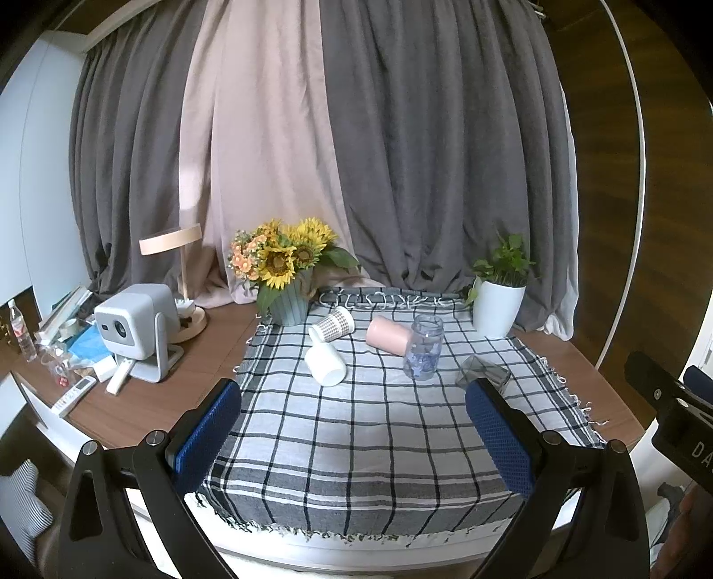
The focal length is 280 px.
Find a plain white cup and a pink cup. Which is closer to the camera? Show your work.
Plain white cup: pixel (328, 369), depth ~ 48.3 cm
Pink cup: pixel (384, 334), depth ~ 58.9 cm
Depths: 48.3 < 58.9
Closer: plain white cup
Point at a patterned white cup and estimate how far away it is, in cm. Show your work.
Position in the image: (338, 324)
Edges: (310, 337), (351, 316)
Size in the image = sqrt((351 - 310)**2 + (337 - 316)**2) = 46 px
Real size ~ 10.9 cm
Depth = focal length * real size / size in the image = 280 * 10.9 / 46 = 66.3 cm
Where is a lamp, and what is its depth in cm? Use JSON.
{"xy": [177, 238], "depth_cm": 52.8}
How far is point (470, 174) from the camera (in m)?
0.67
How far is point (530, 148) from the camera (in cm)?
52.9
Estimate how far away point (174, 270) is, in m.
0.82
